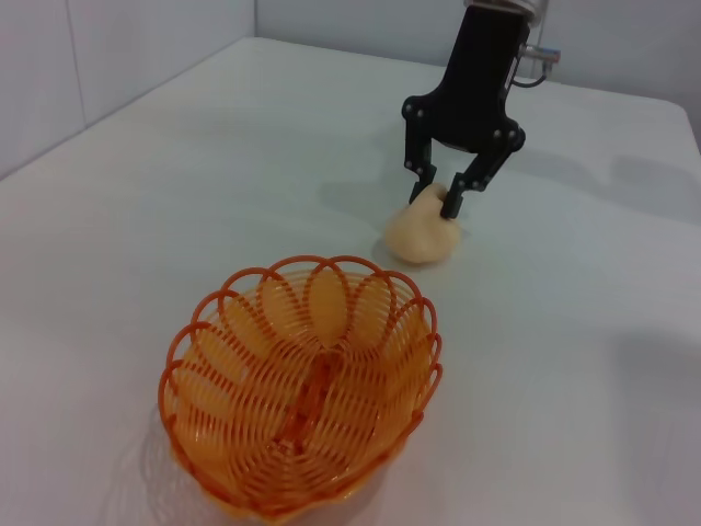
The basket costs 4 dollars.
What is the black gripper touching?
a pale, rounded object
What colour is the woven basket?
orange
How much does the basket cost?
4 dollars
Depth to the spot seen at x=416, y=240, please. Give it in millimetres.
474 millimeters
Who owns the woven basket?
can't tell from the photo
